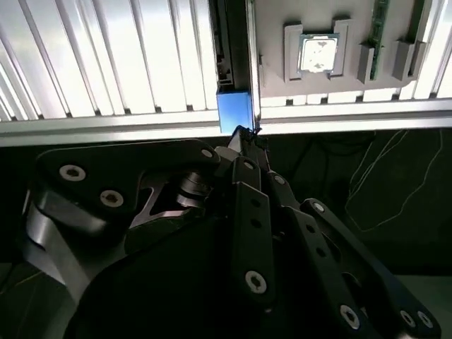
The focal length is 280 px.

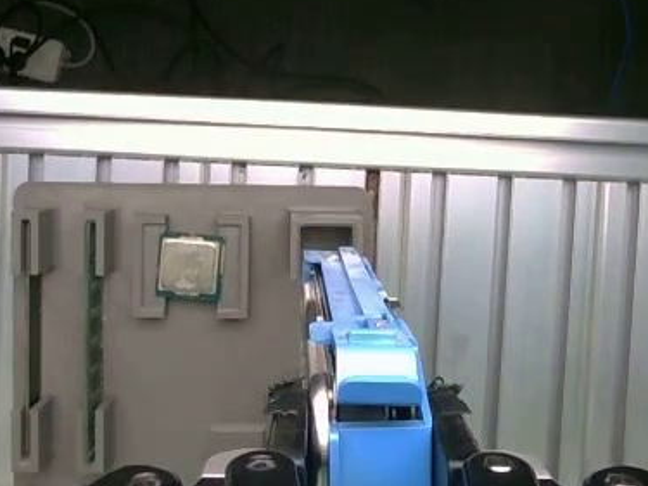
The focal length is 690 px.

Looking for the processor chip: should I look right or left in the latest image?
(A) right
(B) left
B
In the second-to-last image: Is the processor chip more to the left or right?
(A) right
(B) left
A
